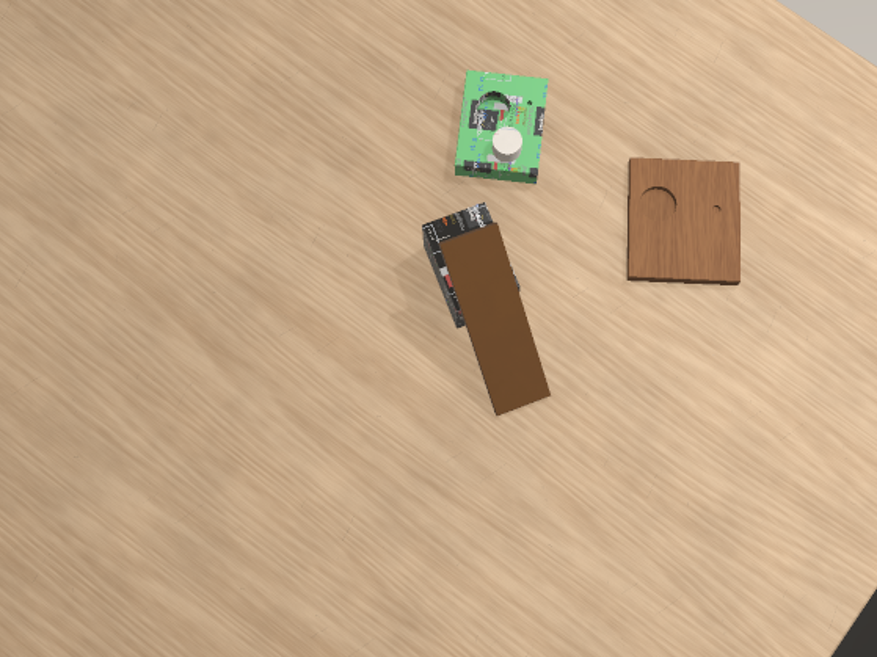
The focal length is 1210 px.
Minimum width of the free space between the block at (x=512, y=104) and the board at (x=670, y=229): 76 millimeters
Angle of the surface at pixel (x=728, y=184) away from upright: 90°
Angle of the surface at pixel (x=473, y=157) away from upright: 89°
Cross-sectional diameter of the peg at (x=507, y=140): 24 millimeters
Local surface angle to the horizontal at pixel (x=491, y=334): 34°
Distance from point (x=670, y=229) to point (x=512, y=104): 170 millimeters
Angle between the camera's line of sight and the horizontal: 75°
